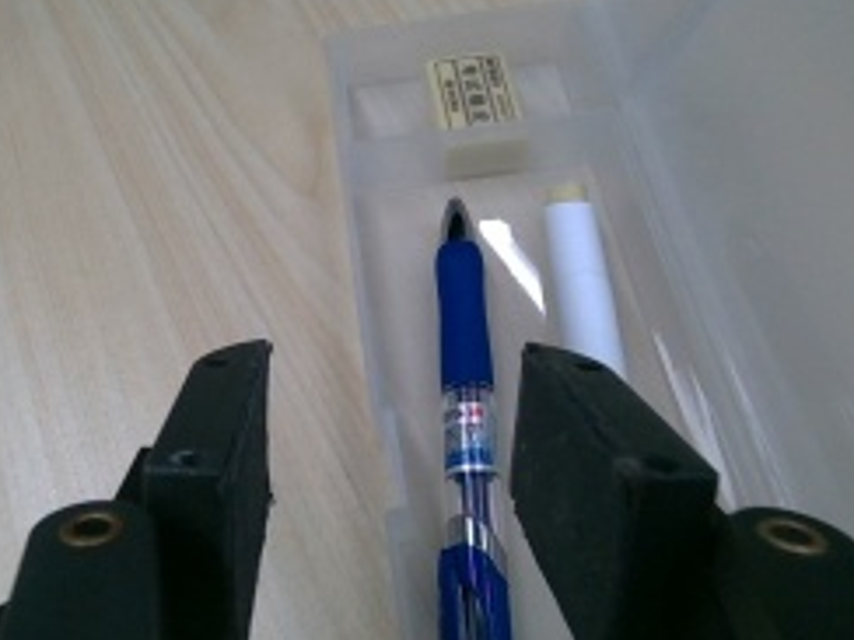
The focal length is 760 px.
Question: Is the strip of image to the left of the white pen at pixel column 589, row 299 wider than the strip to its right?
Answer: yes

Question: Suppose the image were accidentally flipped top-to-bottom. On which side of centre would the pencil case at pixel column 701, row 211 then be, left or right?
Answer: right

